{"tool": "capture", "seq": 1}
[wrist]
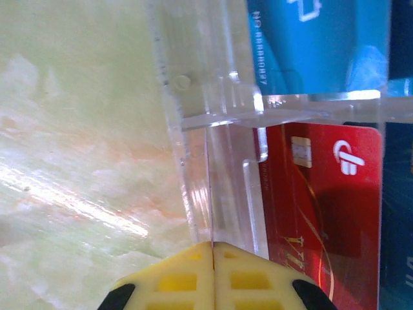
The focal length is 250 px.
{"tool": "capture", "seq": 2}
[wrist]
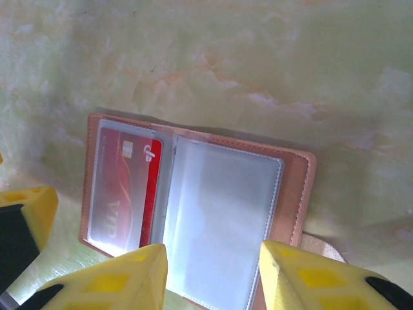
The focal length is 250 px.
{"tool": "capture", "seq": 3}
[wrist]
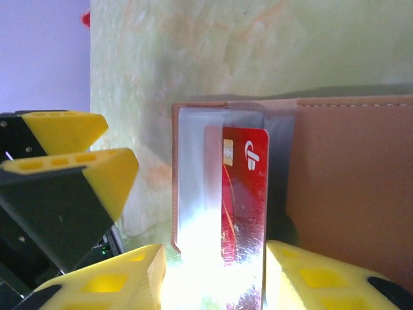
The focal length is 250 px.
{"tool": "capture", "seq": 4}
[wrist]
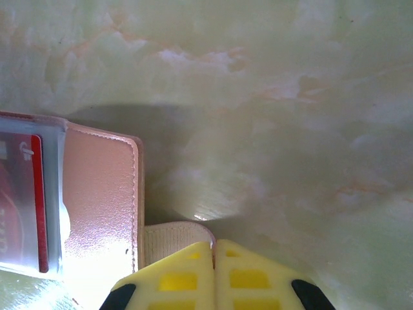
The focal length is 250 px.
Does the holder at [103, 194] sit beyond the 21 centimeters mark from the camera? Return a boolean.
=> False
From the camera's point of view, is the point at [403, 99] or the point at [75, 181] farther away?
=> The point at [75, 181].
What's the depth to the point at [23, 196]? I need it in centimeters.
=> Approximately 14.0 centimeters.
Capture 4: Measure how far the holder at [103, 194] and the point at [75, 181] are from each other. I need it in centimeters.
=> Approximately 1.9 centimeters.
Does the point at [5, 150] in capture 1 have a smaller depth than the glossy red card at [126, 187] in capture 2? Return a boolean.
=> True
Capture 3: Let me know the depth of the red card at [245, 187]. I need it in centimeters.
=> Approximately 10.3 centimeters.
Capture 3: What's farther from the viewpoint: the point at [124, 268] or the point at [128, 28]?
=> The point at [128, 28].
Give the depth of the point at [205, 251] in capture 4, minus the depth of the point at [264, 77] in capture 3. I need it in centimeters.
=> -2.8 centimeters.
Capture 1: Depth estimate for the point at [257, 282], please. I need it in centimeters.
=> Approximately 7.1 centimeters.
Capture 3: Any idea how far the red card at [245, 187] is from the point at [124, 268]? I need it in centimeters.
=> Approximately 5.4 centimeters.
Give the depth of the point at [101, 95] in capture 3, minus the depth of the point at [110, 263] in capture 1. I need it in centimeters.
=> 26.4 centimeters.
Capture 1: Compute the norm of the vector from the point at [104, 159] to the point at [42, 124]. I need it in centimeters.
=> Approximately 3.2 centimeters.
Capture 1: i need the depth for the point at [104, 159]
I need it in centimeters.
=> Approximately 12.9 centimeters.
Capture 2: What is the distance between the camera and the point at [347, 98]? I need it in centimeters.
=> Approximately 11.7 centimeters.
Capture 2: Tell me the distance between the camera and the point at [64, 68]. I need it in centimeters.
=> Approximately 20.6 centimeters.
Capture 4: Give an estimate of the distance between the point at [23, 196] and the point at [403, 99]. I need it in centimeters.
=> Approximately 18.2 centimeters.
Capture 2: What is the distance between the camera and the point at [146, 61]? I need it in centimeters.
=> Approximately 16.9 centimeters.
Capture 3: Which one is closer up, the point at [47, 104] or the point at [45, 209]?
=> The point at [45, 209].
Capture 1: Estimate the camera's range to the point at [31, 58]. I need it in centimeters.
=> Approximately 11.3 centimeters.
